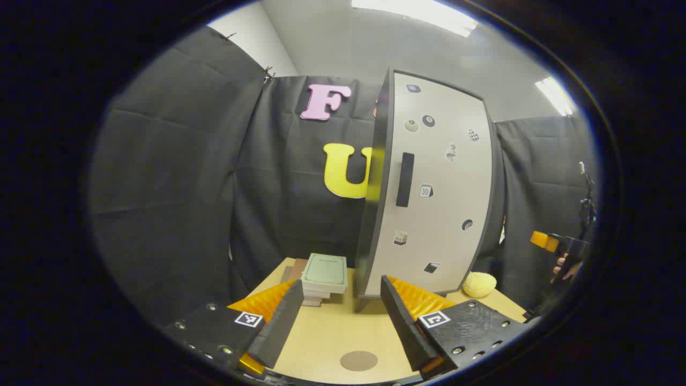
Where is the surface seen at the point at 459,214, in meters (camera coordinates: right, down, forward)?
(0.354, 0.065, 0.426)

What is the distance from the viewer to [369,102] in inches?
43.02

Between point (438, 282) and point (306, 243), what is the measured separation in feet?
2.766

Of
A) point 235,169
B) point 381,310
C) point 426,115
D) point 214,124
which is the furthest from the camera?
point 235,169

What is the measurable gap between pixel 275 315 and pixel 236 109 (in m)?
1.290

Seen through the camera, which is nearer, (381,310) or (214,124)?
(381,310)

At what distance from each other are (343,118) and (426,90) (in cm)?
77.4

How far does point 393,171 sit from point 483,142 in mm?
364

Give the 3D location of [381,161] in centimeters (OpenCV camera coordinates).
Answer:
(10.8, -10.6, 45.1)

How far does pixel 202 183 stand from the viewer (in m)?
0.713

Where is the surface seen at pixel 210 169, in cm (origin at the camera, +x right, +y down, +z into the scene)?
(-75.9, -17.0, 76.3)

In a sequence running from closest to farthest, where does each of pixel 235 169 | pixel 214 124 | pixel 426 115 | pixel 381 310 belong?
1. pixel 426 115
2. pixel 381 310
3. pixel 214 124
4. pixel 235 169

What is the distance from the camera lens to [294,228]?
3.513 feet

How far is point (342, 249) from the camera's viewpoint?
3.530ft

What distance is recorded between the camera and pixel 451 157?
41.3cm

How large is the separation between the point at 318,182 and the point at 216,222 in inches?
28.18

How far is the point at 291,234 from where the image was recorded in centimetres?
107.1

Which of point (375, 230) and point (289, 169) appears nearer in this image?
point (375, 230)

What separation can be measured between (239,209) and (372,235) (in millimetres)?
969

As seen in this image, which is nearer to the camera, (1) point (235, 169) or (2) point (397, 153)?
(2) point (397, 153)

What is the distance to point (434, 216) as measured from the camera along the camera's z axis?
430mm

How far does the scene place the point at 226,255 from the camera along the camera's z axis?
0.867 m

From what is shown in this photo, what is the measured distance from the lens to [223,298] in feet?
2.378
